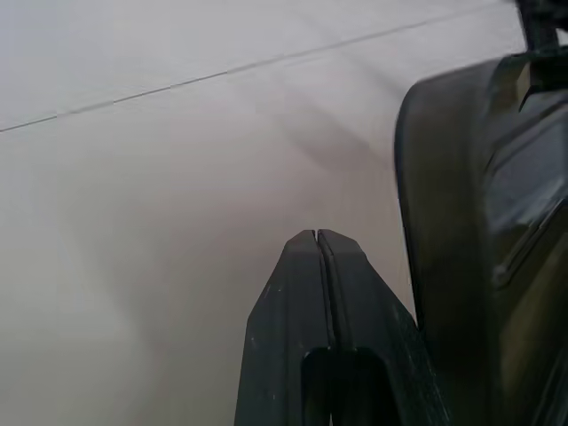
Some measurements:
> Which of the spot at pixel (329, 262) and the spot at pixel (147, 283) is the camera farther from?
The spot at pixel (147, 283) lies farther out.
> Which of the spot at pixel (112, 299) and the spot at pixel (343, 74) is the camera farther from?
The spot at pixel (343, 74) lies farther out.
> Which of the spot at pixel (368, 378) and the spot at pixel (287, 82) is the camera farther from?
The spot at pixel (287, 82) lies farther out.
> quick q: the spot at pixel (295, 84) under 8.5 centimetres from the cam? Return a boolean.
False
